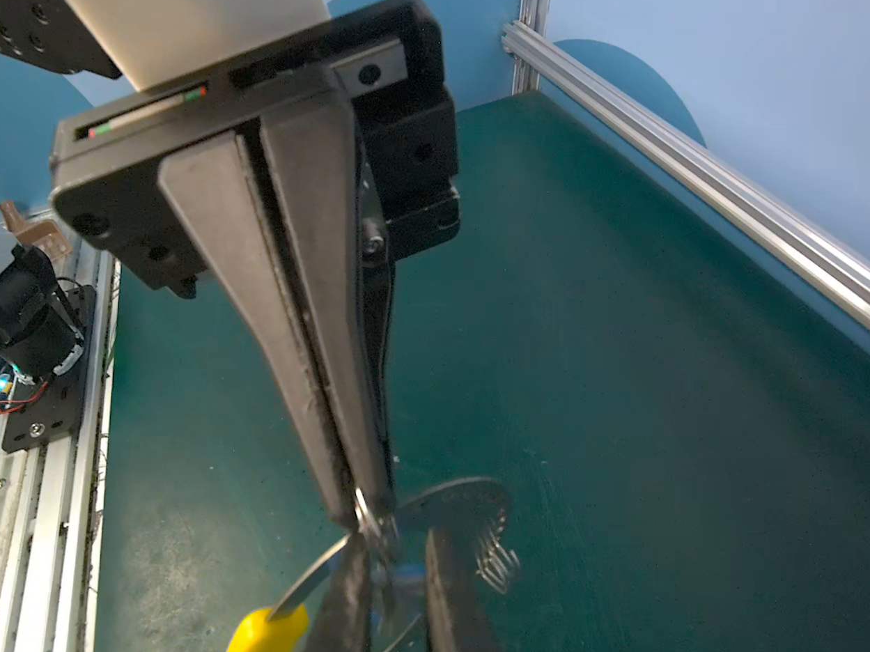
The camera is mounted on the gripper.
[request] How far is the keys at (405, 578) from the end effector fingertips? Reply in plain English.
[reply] I estimate 0.7 cm.
